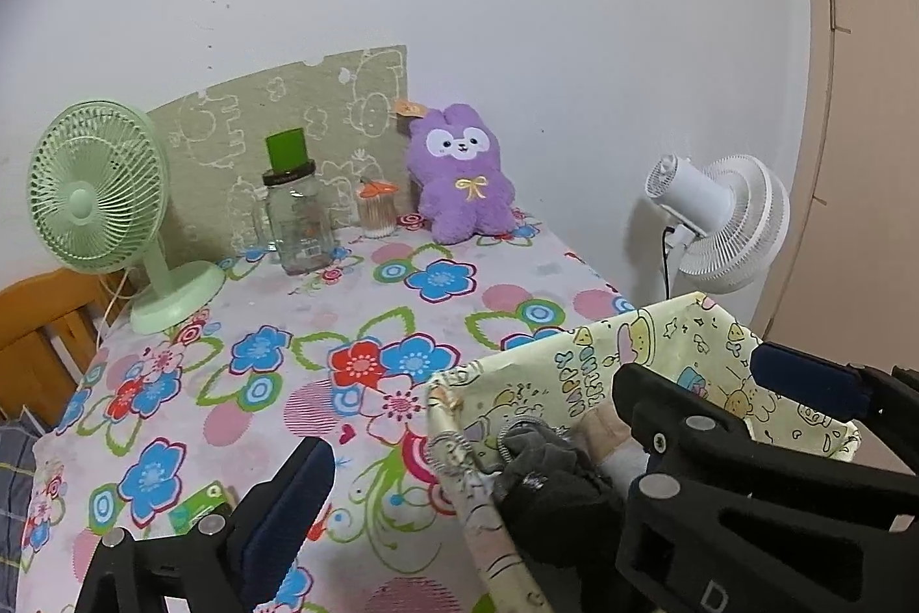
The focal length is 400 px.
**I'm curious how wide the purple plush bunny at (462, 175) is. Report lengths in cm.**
12.0 centimeters.

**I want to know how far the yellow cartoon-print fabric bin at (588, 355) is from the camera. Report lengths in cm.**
22.1 centimeters.

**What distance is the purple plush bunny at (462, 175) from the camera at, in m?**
0.506 meters.

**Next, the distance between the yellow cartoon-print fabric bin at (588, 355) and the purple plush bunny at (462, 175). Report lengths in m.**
0.371 meters.

